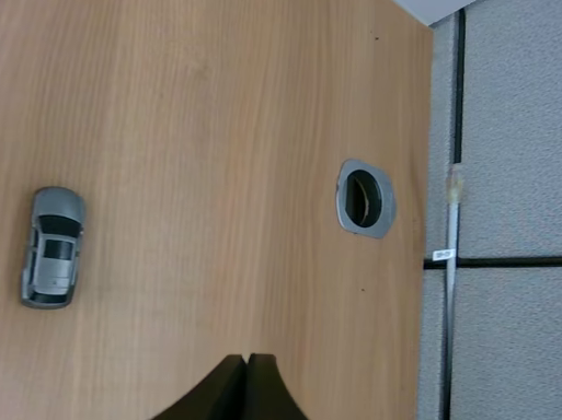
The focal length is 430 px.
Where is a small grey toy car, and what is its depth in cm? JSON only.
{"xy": [49, 270], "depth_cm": 22.3}
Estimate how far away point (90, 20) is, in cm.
26.1
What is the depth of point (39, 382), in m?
0.237
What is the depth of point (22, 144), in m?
0.236
